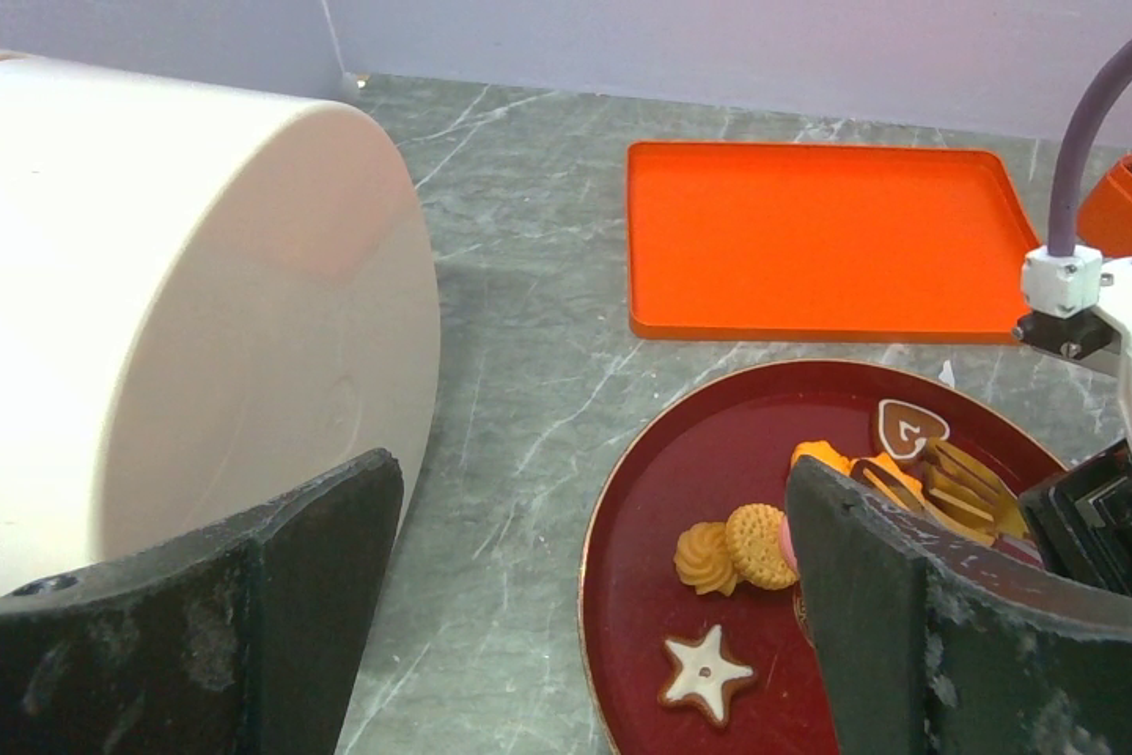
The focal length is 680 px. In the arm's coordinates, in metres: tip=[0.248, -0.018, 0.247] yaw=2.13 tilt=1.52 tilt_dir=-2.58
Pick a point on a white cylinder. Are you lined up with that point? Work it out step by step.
White cylinder: at (197, 307)
Going straight down, the gripper lands at: (583, 680)
Offset right in the image: about -0.108 m
Offset up in the image: about 0.048 m
Image right, in the arm's axes = (cos(yaw), sin(yaw)) = (cos(2.13), sin(2.13)) = (-0.531, 0.848)
Image up, in the arm's axes = (-sin(yaw), cos(yaw)) = (-0.848, -0.531)
Move = offset right * image right + offset up * image up = -0.108 * (-0.531, 0.848) + 0.048 * (-0.848, -0.531) = (0.017, -0.117) m
Target = tip + move = (0.248, -0.018) + (0.017, -0.117) = (0.265, -0.135) m
Distance to move = sqrt(0.017^2 + (-0.117)^2) = 0.118 m
Lined up (within 0.02 m)? 0.118 >= 0.02, so no
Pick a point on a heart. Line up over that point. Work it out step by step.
Heart: at (911, 425)
Going straight down, the gripper lands at: (583, 680)
Offset right in the image: about 0.197 m
Offset up in the image: about 0.154 m
Image right, in the arm's axes = (cos(yaw), sin(yaw)) = (cos(2.13), sin(2.13)) = (-0.531, 0.848)
Image up, in the arm's axes = (-sin(yaw), cos(yaw)) = (-0.848, -0.531)
Move = offset right * image right + offset up * image up = 0.197 * (-0.531, 0.848) + 0.154 * (-0.848, -0.531) = (-0.235, 0.085) m
Target = tip + move = (0.248, -0.018) + (-0.235, 0.085) = (0.013, 0.067) m
Distance to move = sqrt((-0.235)^2 + 0.085^2) = 0.250 m
Lined up before moving (within 0.02 m)? 0.250 >= 0.02, so no
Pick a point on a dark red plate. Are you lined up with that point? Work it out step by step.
Dark red plate: at (701, 464)
Going straight down, the gripper lands at: (583, 680)
Offset right in the image: about 0.066 m
Offset up in the image: about 0.128 m
Image right, in the arm's axes = (cos(yaw), sin(yaw)) = (cos(2.13), sin(2.13)) = (-0.531, 0.848)
Image up, in the arm's axes = (-sin(yaw), cos(yaw)) = (-0.848, -0.531)
Move = offset right * image right + offset up * image up = 0.066 * (-0.531, 0.848) + 0.128 * (-0.848, -0.531) = (-0.144, -0.012) m
Target = tip + move = (0.248, -0.018) + (-0.144, -0.012) = (0.104, -0.030) m
Distance to move = sqrt((-0.144)^2 + (-0.012)^2) = 0.144 m
Lined up (within 0.02 m)? 0.144 >= 0.02, so no
